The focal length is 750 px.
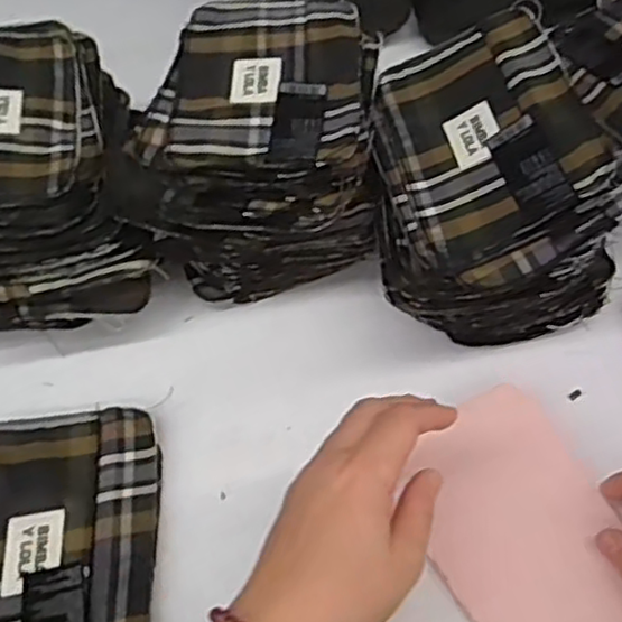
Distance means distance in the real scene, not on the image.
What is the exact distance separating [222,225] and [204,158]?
46 millimetres

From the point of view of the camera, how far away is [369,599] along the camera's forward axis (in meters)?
0.331

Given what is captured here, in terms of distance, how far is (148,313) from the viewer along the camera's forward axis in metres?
0.610

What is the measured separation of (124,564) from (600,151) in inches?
15.39

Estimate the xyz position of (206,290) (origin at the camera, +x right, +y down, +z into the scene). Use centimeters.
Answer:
(-7.9, -1.5, 60.2)

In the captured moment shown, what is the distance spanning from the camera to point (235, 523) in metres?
0.502

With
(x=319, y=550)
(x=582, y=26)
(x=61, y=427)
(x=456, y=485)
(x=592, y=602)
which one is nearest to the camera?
(x=319, y=550)

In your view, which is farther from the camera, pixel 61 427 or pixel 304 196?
pixel 61 427

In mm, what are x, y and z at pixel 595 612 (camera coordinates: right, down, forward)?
(165, 175, 415)

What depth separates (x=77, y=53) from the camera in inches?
25.14

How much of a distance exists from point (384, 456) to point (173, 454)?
21.4cm

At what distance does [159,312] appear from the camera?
609 millimetres

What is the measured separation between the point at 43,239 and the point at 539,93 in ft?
1.138

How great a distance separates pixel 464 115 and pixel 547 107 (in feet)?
0.199

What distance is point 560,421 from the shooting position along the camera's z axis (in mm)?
513

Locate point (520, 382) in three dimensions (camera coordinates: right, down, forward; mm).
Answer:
(154, 53, 531)

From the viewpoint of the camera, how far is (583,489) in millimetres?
461

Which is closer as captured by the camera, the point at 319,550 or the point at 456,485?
the point at 319,550

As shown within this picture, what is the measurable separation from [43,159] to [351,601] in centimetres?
39.0

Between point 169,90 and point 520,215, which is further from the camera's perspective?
point 169,90

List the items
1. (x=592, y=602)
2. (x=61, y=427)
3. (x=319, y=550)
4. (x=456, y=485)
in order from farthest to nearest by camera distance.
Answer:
1. (x=61, y=427)
2. (x=456, y=485)
3. (x=592, y=602)
4. (x=319, y=550)

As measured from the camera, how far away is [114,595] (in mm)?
468

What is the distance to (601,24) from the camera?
63.9 centimetres
